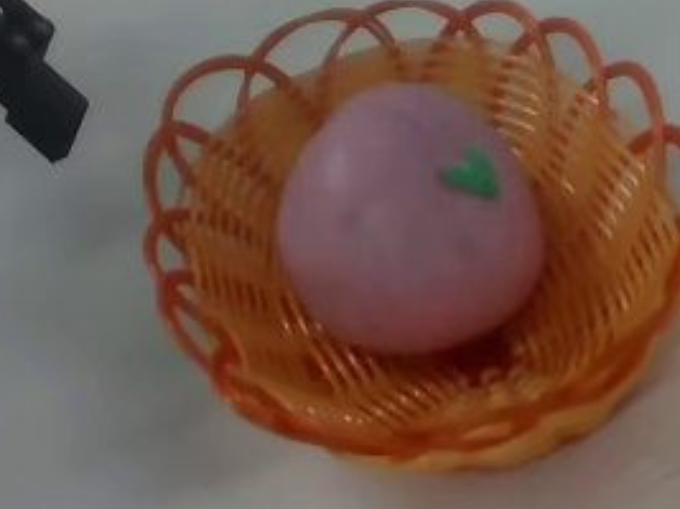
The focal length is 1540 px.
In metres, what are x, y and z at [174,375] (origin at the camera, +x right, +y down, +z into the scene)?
(-0.052, 0.038, 0.488)

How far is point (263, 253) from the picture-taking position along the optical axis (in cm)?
48.2

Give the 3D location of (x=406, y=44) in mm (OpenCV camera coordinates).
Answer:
(22, -70, 517)

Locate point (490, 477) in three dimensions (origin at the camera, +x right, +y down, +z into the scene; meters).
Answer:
(0.042, 0.062, 0.425)

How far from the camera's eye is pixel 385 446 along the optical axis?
1.297 feet

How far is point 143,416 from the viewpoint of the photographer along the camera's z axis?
18.48 inches

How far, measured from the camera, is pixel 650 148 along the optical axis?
1.500 ft

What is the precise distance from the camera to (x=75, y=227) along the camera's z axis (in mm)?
549

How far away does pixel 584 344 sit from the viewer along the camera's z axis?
43.6cm

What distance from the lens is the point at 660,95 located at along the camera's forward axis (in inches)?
20.06

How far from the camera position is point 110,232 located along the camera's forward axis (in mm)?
541

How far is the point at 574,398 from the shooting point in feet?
1.312
